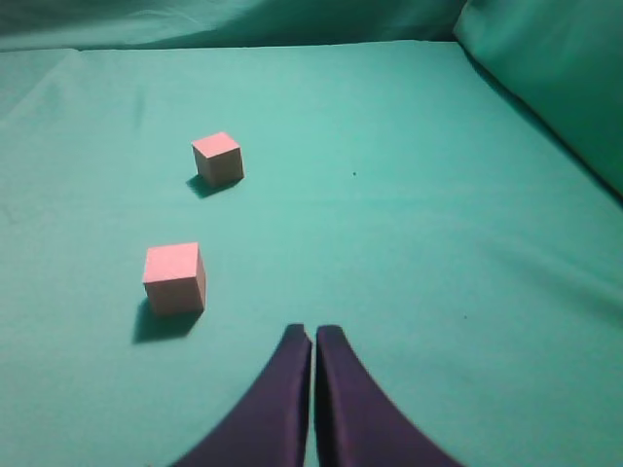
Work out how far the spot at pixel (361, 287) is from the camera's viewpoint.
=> Its depth is about 31.0 cm.
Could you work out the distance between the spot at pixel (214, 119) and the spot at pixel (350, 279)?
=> I'd say 27.3 cm.
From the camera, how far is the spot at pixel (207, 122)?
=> Somewhere near 50.1 cm.
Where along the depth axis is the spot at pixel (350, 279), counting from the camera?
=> It's about 31.6 cm away.
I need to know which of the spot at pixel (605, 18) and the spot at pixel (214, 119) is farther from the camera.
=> The spot at pixel (214, 119) sits farther back.
